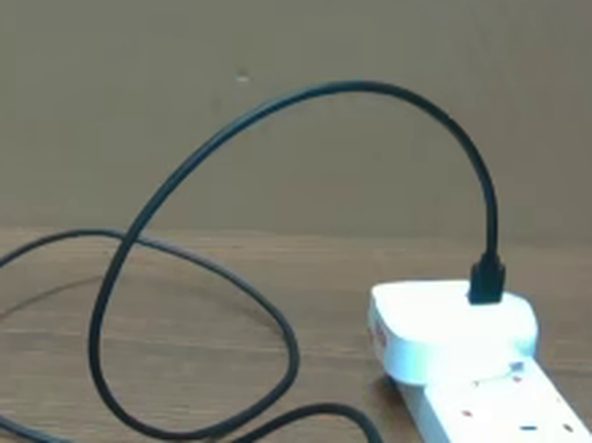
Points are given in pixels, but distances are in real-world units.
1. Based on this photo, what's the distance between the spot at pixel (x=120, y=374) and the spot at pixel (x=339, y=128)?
Roughly 9.5 inches.
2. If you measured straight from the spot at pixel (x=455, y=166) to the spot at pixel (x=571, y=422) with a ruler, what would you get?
Roughly 9.8 inches.
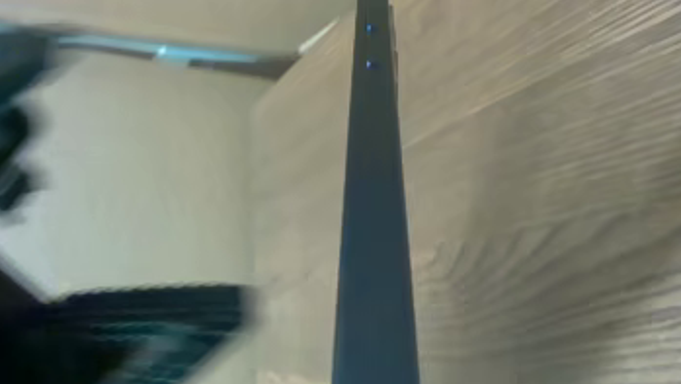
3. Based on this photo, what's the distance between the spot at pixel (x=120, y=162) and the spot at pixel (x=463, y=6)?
Roughly 22.5 inches.
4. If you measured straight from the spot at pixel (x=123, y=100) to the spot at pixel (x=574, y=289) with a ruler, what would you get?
Roughly 27.9 inches.
